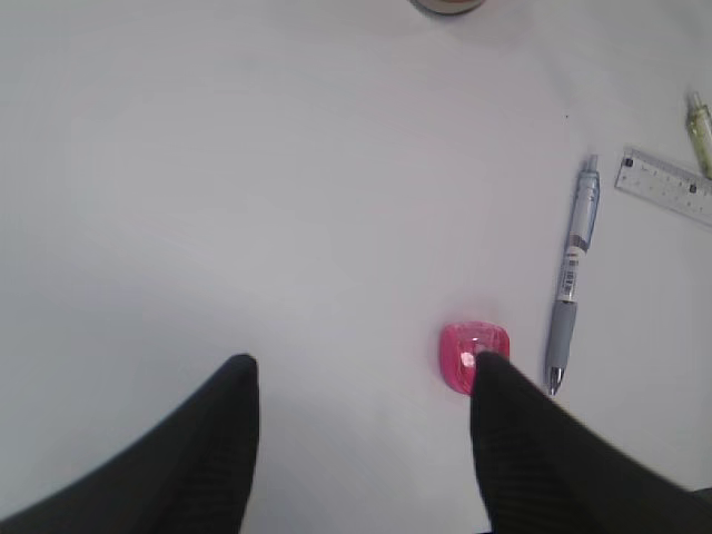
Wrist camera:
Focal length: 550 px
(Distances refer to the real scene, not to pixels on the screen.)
- Distance (the spot at (609, 391), the spot at (32, 490)): 0.32 m.
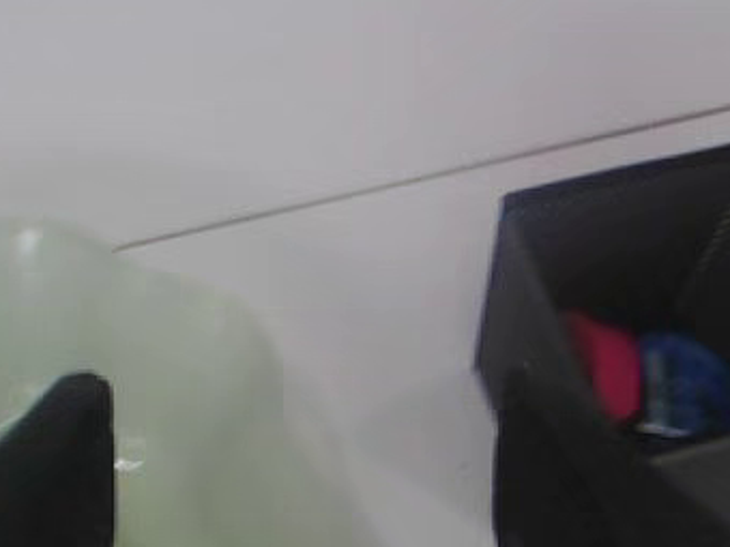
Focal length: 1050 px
- Distance (the spot at (194, 11), the spot at (11, 365)): 0.17 m.
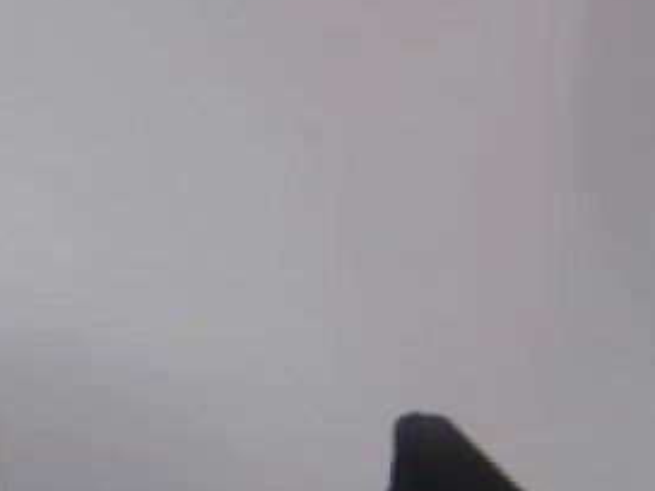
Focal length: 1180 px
- Distance (the spot at (234, 13), the spot at (307, 140)): 0.04 m.
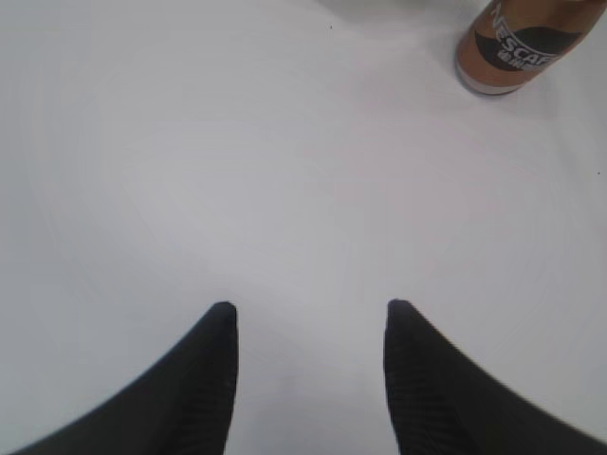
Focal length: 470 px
- Distance (the spot at (450, 127), the spot at (180, 148)): 0.19 m.
